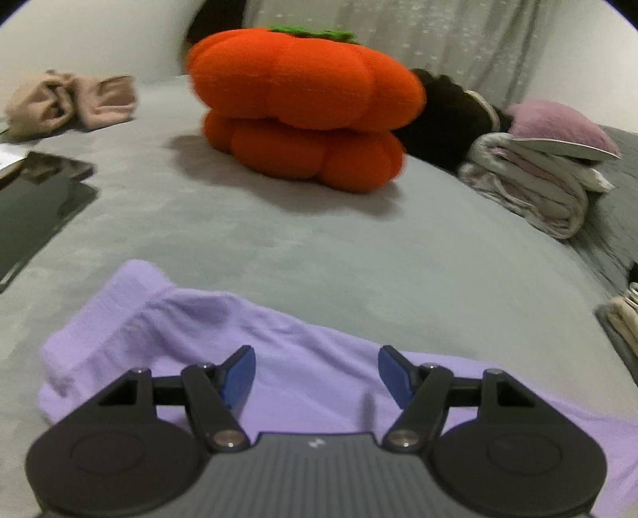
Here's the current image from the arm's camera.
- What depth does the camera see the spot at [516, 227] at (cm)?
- 69.7 centimetres
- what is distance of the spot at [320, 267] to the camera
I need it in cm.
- 27.3 centimetres
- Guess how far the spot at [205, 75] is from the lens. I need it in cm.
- 28.0 centimetres
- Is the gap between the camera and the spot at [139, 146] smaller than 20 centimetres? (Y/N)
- N
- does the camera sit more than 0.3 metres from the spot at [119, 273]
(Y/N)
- N
